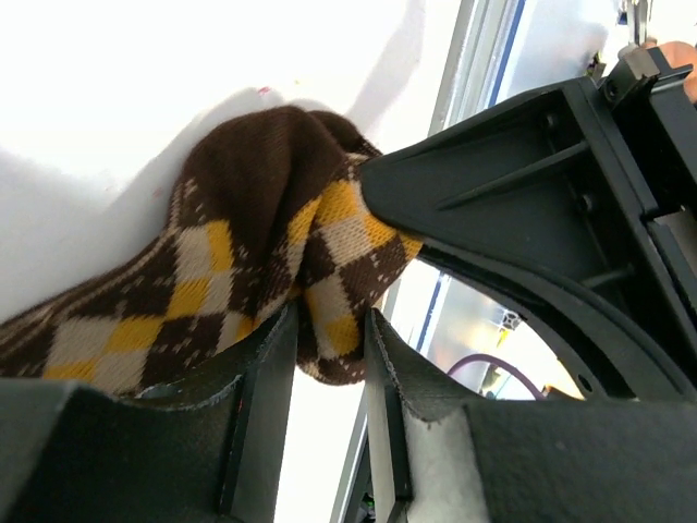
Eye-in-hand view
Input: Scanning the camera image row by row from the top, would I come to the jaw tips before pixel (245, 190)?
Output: No.
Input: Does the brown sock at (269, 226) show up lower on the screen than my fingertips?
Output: No.
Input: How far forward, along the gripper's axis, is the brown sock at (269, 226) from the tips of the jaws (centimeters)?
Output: 0.8
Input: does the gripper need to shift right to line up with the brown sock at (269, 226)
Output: No.
